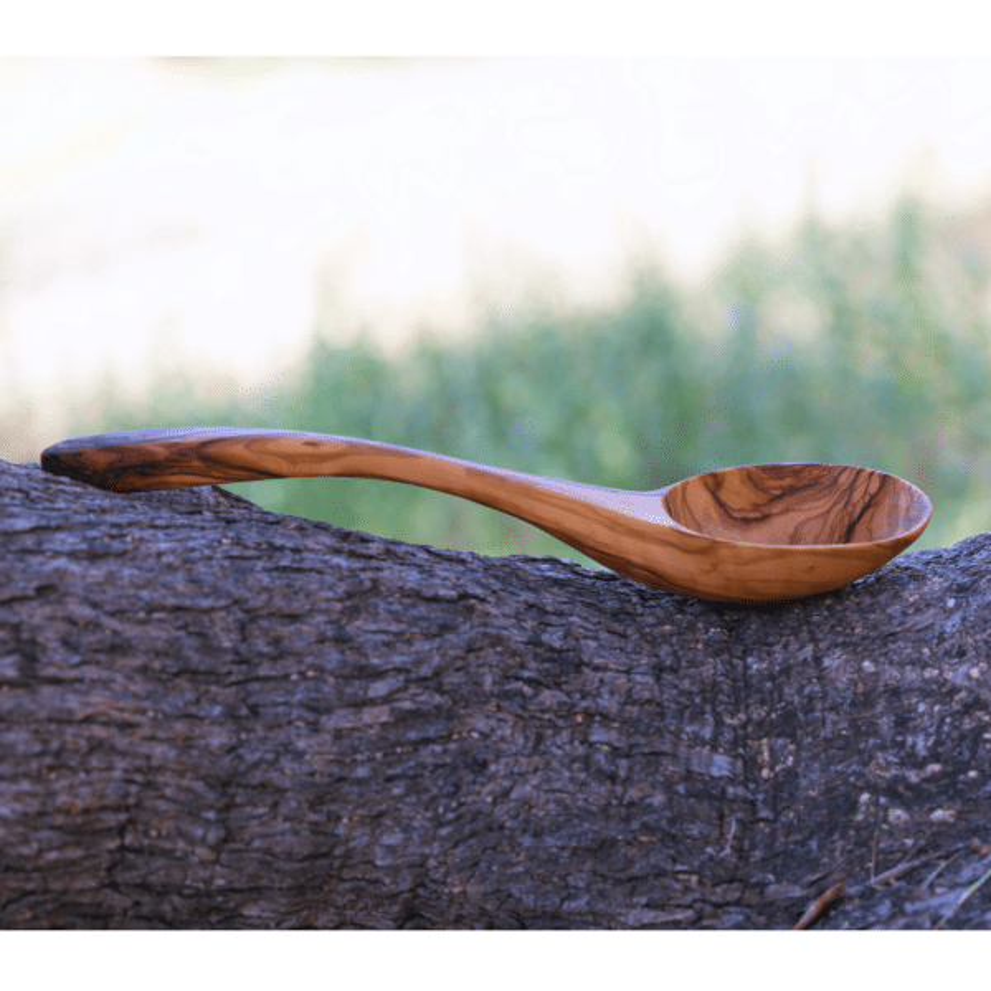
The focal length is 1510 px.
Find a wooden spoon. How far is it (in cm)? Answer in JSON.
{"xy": [597, 521], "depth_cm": 42.5}
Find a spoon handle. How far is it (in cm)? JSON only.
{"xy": [329, 458], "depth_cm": 41.7}
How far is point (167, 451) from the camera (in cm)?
41.0
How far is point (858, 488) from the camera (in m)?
0.46
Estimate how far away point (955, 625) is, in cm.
39.5
